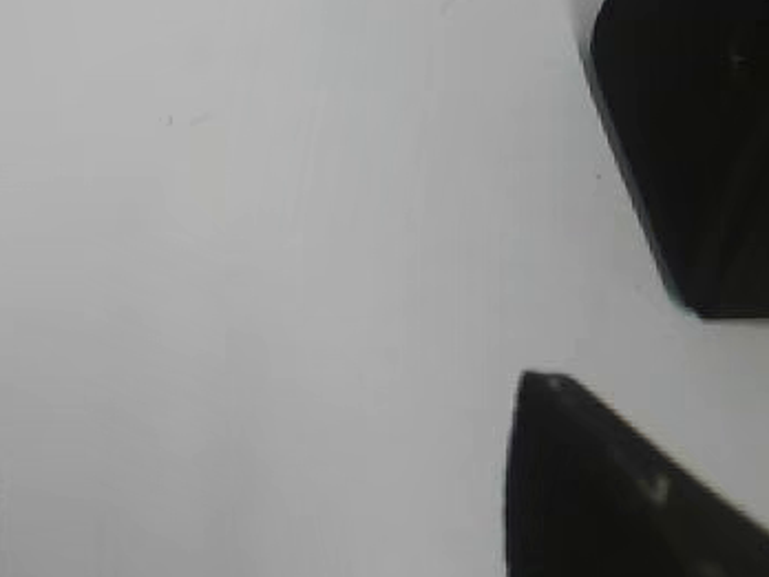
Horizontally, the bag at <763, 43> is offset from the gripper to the right.
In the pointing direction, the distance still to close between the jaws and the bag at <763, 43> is 9.2 inches.
